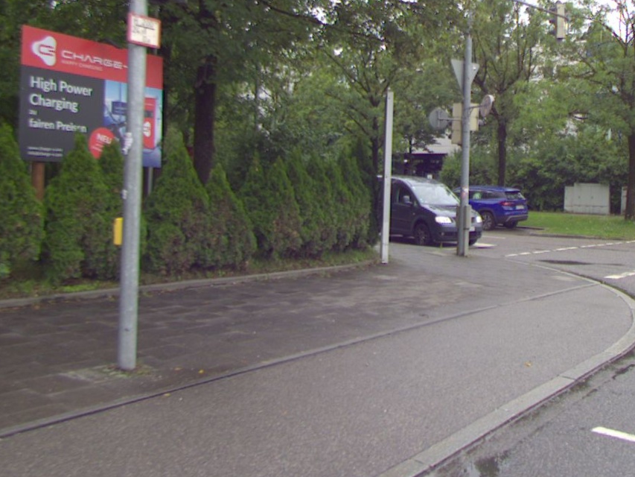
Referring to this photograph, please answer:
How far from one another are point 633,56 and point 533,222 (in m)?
7.30

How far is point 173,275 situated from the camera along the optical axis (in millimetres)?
8858

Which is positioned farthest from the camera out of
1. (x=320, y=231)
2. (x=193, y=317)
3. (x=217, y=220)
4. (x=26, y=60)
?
(x=320, y=231)

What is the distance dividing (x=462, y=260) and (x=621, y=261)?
13.1 feet

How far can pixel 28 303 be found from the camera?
7423 mm

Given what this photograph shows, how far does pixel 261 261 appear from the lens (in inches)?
397

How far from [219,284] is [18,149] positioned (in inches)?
107

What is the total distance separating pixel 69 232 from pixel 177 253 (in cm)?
138

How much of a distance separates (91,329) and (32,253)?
1481mm

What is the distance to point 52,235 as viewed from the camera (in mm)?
7803

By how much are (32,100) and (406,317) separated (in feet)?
15.3

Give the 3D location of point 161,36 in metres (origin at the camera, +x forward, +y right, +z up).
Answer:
(5.44, -1.10, 1.39)

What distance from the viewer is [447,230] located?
62.3ft

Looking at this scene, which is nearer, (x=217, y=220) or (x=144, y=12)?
(x=144, y=12)

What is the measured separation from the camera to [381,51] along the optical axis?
42.4 ft

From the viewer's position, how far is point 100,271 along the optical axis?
27.3 ft

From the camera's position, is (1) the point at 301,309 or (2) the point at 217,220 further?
(2) the point at 217,220

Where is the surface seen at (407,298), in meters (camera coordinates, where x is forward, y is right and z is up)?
(8.75, 1.08, -0.68)

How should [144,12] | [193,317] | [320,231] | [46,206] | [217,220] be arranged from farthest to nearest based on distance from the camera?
1. [320,231]
2. [217,220]
3. [46,206]
4. [193,317]
5. [144,12]

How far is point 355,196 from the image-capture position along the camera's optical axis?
1164 centimetres

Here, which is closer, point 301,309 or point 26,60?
point 301,309

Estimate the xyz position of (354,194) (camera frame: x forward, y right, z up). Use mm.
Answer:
(11812, 614, 675)

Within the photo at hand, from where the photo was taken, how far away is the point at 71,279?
807cm
